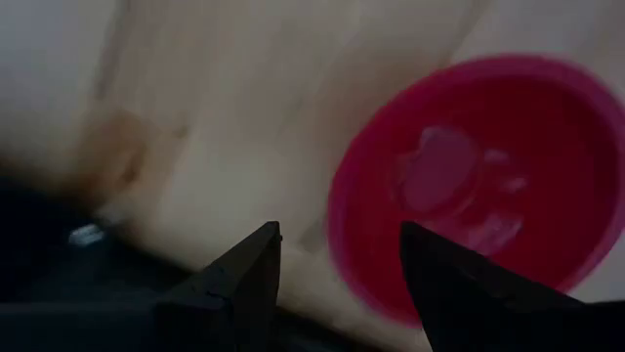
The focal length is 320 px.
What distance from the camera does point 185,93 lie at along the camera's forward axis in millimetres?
158

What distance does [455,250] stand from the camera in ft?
0.261

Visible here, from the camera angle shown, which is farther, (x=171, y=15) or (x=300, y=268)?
(x=300, y=268)

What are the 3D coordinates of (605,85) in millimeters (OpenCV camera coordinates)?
(156, -50, 168)

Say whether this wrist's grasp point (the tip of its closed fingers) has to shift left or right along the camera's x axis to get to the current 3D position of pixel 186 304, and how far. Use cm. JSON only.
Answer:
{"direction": "left", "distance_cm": 2.8}

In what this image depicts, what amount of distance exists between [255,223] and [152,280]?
0.068 meters

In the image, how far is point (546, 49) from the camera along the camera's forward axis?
15.9 centimetres

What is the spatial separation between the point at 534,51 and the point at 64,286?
0.273 metres

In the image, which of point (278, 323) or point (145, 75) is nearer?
point (145, 75)

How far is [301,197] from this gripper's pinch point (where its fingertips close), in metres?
0.078

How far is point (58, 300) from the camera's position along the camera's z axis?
160mm

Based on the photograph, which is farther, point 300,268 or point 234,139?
point 300,268

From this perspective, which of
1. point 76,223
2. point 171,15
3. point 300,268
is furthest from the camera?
point 300,268

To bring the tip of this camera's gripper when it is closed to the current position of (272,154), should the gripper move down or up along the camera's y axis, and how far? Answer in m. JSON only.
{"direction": "up", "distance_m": 0.032}

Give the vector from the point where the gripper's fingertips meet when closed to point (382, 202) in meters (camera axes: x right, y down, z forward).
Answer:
(0.028, -0.006, 0.070)

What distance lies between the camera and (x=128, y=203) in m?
0.179

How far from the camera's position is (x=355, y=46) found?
15.5 cm

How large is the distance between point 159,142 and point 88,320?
0.147 metres

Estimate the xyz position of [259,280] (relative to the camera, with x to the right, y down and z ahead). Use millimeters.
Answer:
(-13, 24, 75)

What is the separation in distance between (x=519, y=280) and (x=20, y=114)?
0.711 ft

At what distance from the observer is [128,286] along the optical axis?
179mm

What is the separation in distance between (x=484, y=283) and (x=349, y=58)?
0.125 m

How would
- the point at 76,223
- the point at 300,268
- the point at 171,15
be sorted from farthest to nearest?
the point at 300,268 > the point at 76,223 > the point at 171,15

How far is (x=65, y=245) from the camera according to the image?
166 millimetres

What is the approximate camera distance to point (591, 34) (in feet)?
0.515

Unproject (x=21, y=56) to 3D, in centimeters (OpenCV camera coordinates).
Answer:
(-13.6, -5.7, 14.6)

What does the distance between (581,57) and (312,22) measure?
139 millimetres
